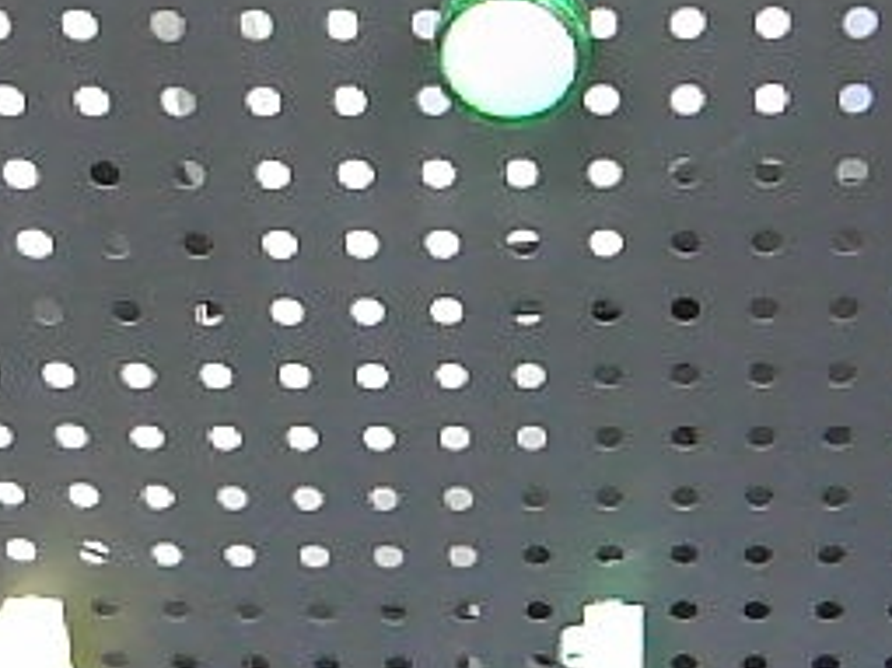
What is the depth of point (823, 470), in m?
0.360
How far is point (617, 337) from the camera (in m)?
0.346
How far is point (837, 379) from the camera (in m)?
0.349
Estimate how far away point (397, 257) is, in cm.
33.6
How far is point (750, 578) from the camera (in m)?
0.373
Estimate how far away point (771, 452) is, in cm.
35.8
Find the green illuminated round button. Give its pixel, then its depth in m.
(512, 40), 0.302 m
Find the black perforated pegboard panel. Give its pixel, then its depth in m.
(383, 89), 0.321 m
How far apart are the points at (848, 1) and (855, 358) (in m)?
0.078
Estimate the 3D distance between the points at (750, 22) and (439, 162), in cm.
6.5
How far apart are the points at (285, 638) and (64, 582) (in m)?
0.050
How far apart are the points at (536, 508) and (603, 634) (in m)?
0.033
